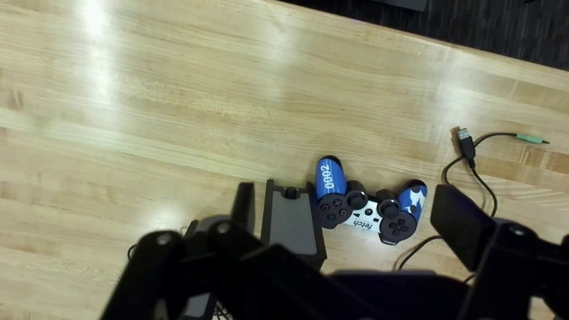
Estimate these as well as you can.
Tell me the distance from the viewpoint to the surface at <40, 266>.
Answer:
503 mm.
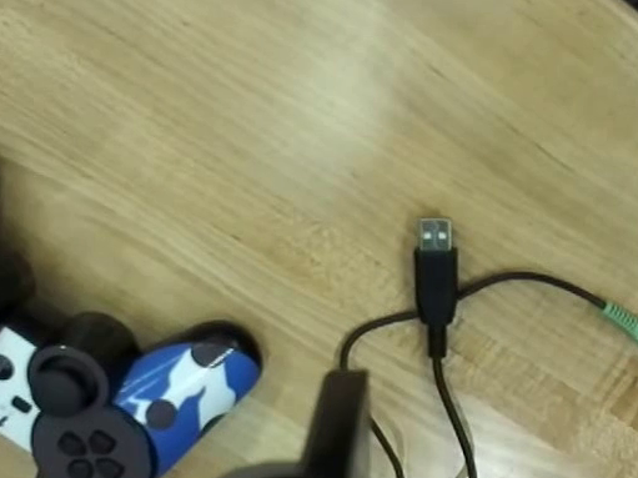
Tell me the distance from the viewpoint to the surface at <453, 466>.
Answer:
379 mm.
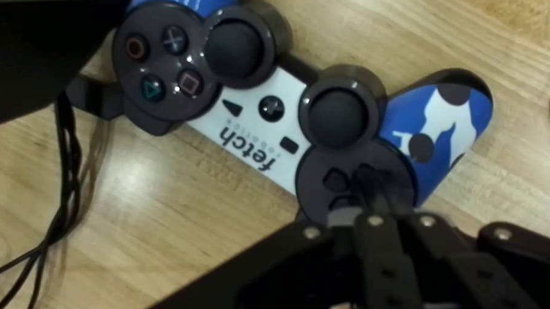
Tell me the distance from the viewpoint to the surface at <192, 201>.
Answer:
242 mm.
